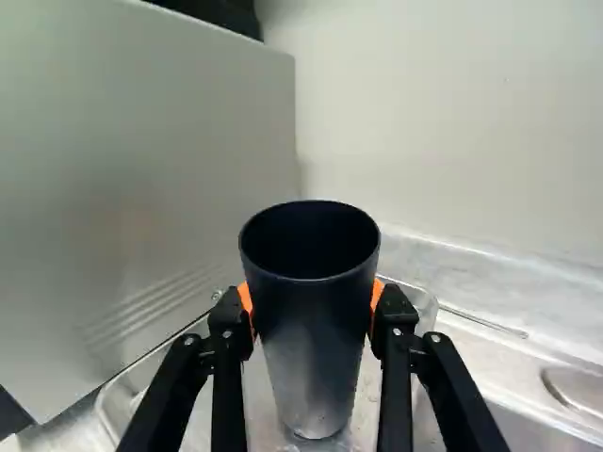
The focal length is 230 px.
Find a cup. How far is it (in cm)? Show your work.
Position in the image: (308, 251)
Opposite edges: (286, 425), (314, 200)
Apparent size = √((314 − 286)² + (425 − 200)²) = 227 px
True size ≈ 16.9 cm
Distance = focal length × true size / apparent size = 230 × 16.9 / 227 = 17.1 cm
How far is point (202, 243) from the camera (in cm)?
25.2
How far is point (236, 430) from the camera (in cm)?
8.2
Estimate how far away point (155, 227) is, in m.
0.206
